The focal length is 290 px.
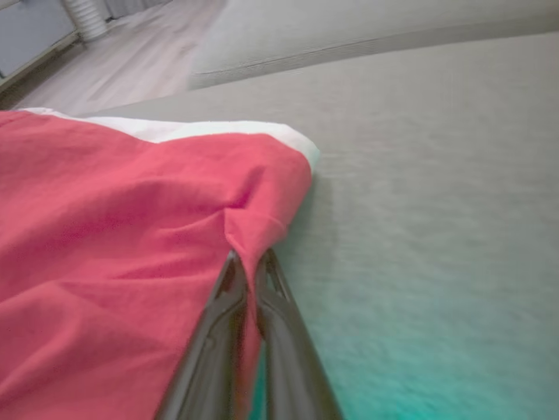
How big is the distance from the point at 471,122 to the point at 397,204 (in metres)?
0.072

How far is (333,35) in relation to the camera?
404 millimetres

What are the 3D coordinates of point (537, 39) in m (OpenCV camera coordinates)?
(0.191, -0.126, 0.232)

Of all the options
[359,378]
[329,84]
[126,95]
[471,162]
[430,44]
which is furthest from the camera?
[126,95]

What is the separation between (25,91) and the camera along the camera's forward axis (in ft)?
6.296

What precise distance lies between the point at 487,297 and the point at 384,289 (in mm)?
31

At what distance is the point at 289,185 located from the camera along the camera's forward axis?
113 millimetres

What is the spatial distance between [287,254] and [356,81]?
157 mm

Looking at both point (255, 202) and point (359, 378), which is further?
point (255, 202)

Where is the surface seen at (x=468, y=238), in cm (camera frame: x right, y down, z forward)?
(6.8, 1.1, 11.1)

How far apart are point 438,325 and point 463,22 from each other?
0.421m

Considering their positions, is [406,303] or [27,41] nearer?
[406,303]

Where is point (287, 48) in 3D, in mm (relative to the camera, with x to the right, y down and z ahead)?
(10, -222, 414)

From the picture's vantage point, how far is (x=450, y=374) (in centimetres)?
8.3

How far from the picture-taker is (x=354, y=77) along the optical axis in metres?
0.224

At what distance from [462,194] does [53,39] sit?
2929 mm

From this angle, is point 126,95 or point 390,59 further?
point 126,95

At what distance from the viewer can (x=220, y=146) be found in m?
0.125

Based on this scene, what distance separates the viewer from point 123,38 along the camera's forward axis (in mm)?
2335

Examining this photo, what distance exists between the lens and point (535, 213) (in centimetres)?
11.4

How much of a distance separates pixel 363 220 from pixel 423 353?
0.053 metres

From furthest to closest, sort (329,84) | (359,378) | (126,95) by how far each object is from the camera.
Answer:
(126,95) > (329,84) > (359,378)

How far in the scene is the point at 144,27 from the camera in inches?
96.07
